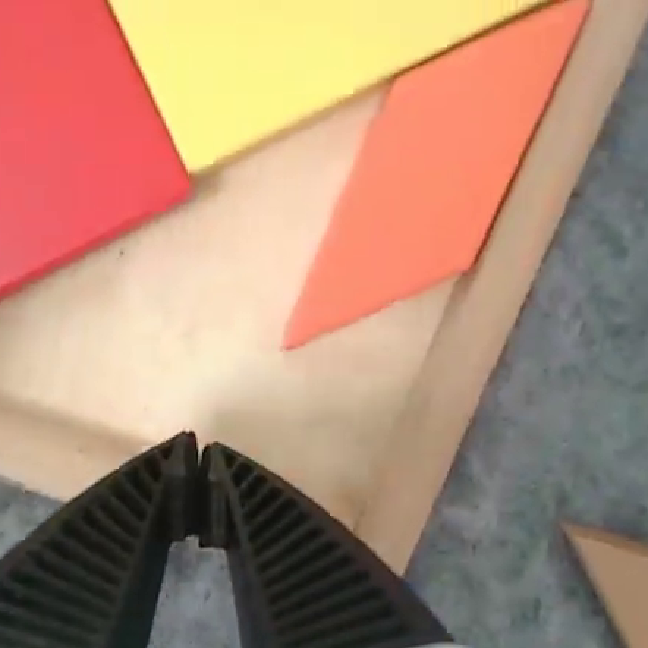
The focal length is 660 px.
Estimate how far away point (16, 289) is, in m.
0.118
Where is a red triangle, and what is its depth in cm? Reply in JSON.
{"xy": [24, 163], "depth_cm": 11.0}
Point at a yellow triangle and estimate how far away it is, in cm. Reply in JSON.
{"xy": [310, 50], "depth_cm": 10.9}
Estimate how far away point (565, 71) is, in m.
0.114
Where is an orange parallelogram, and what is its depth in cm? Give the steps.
Pixel: (434, 182)
Edge pixels: (364, 140), (502, 203)
Size in pixels = √((502 - 364)² + (203 - 140)²) = 152 px
True size ≈ 2.7 cm
Distance from the camera = focal length × true size / size in pixels = 660 × 2.7 / 152 = 11.7 cm
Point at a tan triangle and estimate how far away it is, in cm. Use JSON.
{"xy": [647, 601], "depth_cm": 13.0}
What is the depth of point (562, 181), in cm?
11.5
